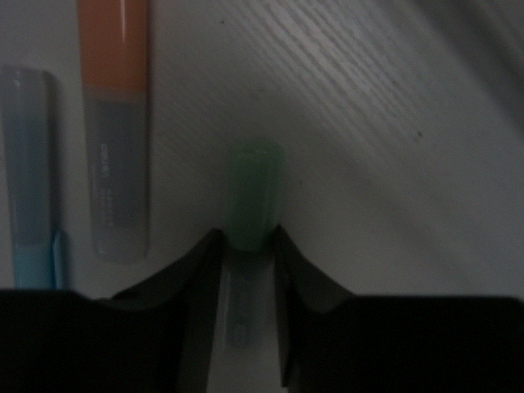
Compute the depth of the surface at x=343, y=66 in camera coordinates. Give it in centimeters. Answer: 12.7
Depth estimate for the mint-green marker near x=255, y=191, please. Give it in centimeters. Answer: 13.0
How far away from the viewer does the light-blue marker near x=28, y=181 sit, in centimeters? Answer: 13.1
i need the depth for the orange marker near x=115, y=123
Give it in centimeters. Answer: 12.3
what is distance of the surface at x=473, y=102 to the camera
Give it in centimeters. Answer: 12.9
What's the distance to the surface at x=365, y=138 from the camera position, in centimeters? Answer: 13.5
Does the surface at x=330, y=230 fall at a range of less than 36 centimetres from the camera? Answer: yep
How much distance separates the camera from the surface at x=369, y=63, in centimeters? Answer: 12.6
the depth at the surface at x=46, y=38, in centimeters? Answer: 13.0
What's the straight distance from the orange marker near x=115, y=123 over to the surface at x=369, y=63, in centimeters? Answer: 10.2
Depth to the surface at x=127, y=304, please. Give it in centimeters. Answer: 6.4
